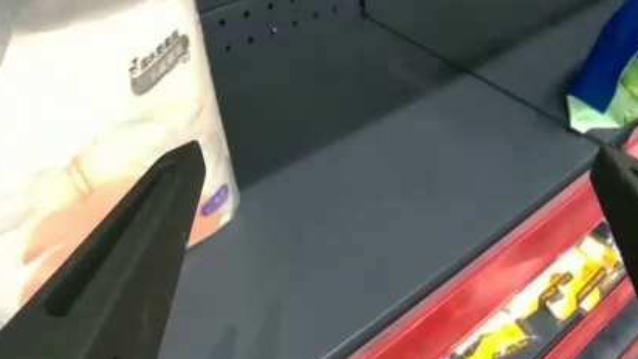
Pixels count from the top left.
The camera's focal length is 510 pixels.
camera depth of the toilet paper pack located at 24,115: 216 mm
spatial distance the shelf located at 380,208 to the spot at 561,215: 125 mm
distance from camera to the shelf located at 380,208: 334 mm
range the spot at 132,64 to the toilet paper pack located at 24,115: 47 mm
Distance (the spot at 188,287, the spot at 130,325): 220 mm
lens-to-spot at 347,251 distance: 311 mm
